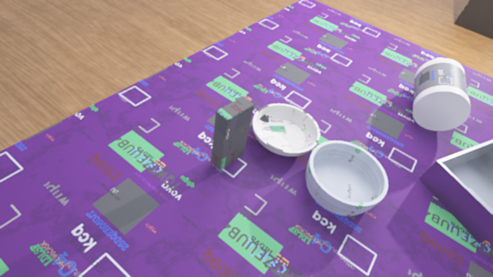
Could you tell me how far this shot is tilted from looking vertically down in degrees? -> 43
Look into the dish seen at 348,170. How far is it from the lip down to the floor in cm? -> 2.4
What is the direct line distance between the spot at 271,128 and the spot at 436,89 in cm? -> 23.9
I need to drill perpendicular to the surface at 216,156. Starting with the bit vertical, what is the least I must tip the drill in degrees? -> 90
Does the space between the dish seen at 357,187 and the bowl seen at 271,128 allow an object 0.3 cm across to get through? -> Yes.
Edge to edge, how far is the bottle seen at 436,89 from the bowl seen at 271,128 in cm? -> 16.4
